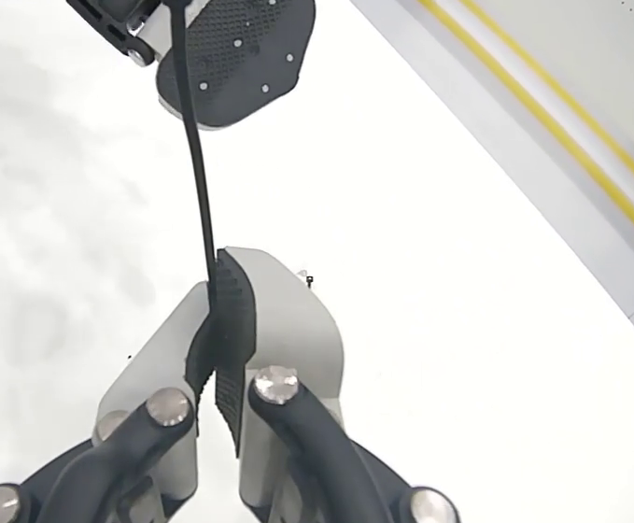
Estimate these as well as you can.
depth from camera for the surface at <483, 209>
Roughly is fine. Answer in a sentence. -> The surface at <483, 209> has a depth from the camera of 46 centimetres.
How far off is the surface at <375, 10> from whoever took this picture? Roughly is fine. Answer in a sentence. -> The surface at <375, 10> has a depth from the camera of 161 centimetres.
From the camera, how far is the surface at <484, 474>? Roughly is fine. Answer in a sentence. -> The estimated depth of the surface at <484, 474> from the camera is 32 centimetres.
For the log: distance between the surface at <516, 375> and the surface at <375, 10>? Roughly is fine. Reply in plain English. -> Straight-line distance, the surface at <516, 375> to the surface at <375, 10>: 156 centimetres.
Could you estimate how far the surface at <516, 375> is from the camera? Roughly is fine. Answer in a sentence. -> The surface at <516, 375> has a depth from the camera of 38 centimetres.
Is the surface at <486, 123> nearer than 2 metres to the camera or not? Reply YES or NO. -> YES.
